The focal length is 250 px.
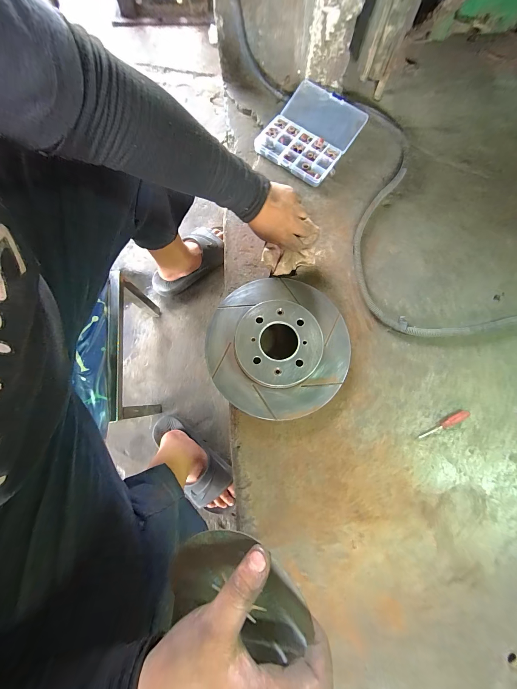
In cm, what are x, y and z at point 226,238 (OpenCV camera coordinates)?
(-7.0, -22.9, 54.6)

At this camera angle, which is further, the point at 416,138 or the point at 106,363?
the point at 416,138

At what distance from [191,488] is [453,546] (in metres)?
0.490

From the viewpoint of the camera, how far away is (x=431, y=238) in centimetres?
52.7

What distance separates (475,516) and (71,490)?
0.594 meters

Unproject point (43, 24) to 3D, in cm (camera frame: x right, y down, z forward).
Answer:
(-13.8, -20.6, 16.3)

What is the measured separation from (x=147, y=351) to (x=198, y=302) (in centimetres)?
19.7

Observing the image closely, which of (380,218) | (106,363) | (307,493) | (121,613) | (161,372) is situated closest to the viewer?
(121,613)

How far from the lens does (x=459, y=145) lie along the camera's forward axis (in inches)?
22.31

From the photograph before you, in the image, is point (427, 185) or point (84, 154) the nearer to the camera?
point (84, 154)

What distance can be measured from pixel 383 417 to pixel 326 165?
52.9cm

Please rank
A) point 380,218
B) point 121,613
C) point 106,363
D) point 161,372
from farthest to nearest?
point 161,372 → point 380,218 → point 106,363 → point 121,613

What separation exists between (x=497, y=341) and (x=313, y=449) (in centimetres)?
39.9

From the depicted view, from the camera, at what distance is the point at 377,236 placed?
521 mm

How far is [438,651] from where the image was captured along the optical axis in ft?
1.216

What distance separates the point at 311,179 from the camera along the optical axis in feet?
1.785

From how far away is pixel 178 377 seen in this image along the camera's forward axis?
0.692m

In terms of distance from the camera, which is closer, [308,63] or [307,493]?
[307,493]

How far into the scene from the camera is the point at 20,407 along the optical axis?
19.6 cm

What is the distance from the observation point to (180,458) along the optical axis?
1.797 feet

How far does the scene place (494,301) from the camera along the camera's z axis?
1.618 feet

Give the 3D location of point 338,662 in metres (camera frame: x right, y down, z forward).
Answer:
(0.117, 0.464, 0.369)

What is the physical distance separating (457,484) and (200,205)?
92.5cm
